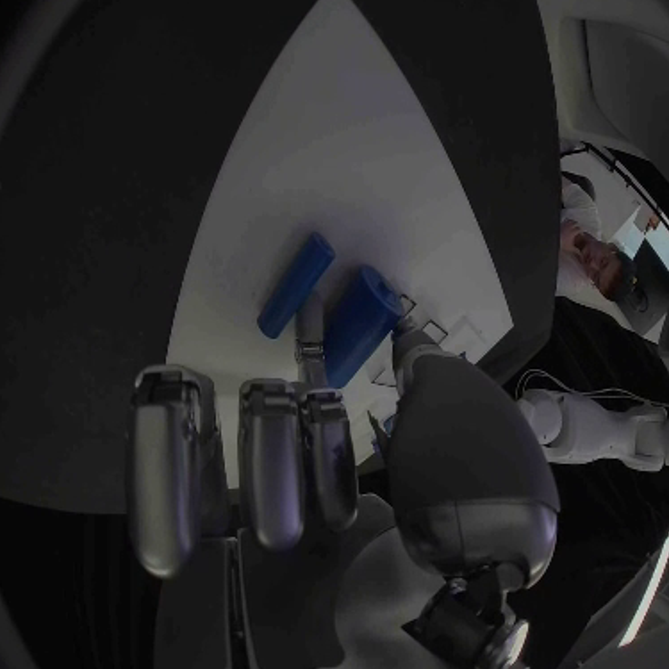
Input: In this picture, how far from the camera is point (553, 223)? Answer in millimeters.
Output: 184 millimeters
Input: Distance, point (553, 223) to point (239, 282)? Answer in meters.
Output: 0.304 meters
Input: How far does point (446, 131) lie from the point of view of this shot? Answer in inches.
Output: 4.0 inches
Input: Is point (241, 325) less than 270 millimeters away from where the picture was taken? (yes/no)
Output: Yes
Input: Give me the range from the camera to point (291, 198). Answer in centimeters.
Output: 10.1 centimeters
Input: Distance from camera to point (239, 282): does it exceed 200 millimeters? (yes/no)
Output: No
